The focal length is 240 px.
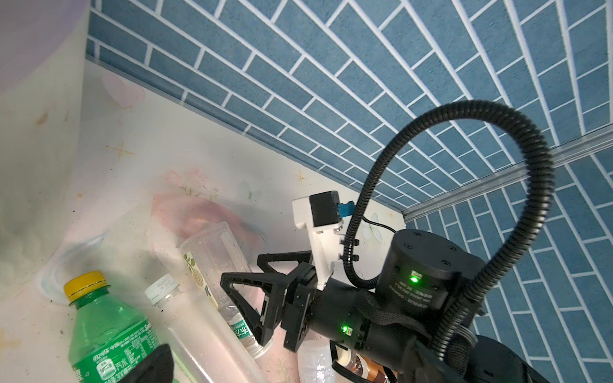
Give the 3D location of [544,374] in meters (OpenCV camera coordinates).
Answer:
(0.534, 0.385, 0.538)

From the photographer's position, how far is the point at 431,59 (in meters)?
0.411

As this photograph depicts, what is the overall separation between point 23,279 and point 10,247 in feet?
0.309

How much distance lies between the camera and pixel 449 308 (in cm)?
17.2

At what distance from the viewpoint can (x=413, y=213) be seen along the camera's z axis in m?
0.858

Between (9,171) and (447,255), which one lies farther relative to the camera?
(447,255)

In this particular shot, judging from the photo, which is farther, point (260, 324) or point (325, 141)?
point (325, 141)

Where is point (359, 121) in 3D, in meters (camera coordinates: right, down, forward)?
(0.105, -0.130, 0.505)

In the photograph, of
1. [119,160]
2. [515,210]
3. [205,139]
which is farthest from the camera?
[515,210]

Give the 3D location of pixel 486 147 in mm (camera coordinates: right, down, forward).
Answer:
(425, -94, 614)

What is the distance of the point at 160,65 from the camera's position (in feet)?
1.230

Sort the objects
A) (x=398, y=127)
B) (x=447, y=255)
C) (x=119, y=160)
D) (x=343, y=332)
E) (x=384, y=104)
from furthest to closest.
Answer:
1. (x=398, y=127)
2. (x=384, y=104)
3. (x=119, y=160)
4. (x=343, y=332)
5. (x=447, y=255)

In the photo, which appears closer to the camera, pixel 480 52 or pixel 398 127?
pixel 480 52

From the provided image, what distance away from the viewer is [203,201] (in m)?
0.352

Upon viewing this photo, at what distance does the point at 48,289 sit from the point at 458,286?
36.5 cm

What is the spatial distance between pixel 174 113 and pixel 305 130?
0.251 metres

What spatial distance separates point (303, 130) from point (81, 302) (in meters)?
0.436

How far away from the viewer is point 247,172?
434 millimetres

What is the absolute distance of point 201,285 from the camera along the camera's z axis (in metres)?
0.280

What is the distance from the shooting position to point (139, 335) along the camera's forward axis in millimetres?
193

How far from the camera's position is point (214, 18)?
331mm

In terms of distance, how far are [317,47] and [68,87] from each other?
33.6 centimetres

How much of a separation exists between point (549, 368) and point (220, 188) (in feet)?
2.611
